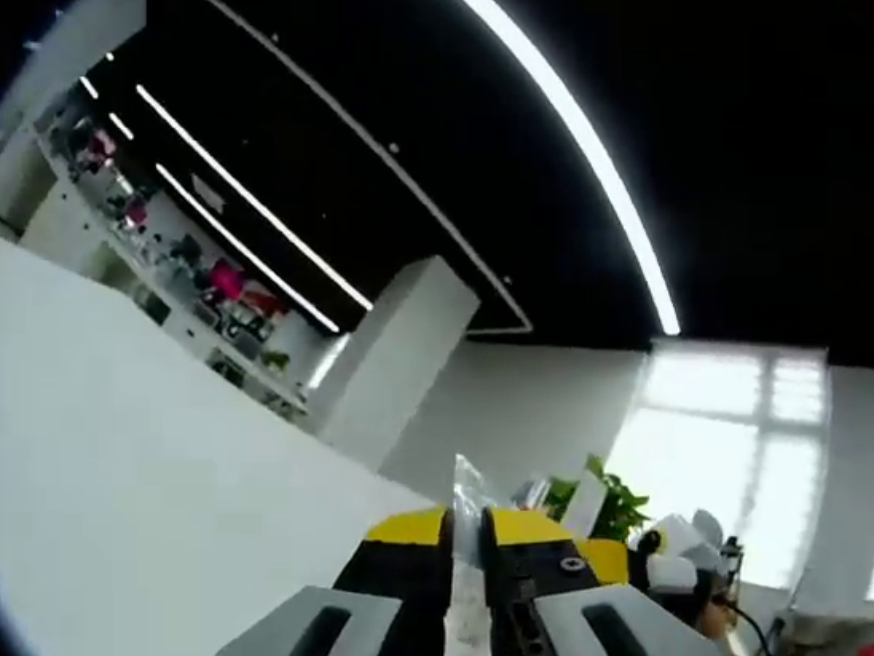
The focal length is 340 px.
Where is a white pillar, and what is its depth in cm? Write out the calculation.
Pixel: (402, 343)
Opposite edges: (356, 332), (431, 382)
Apparent size = √((431 − 356)² + (382 − 332)²) = 90 px
Actual size ≈ 85.3 cm
Depth = focal length × actual size / apparent size = 340 × 85.3 / 90 = 322.2 cm
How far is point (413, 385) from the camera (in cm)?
302.3
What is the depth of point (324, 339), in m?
4.80
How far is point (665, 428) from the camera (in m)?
2.10
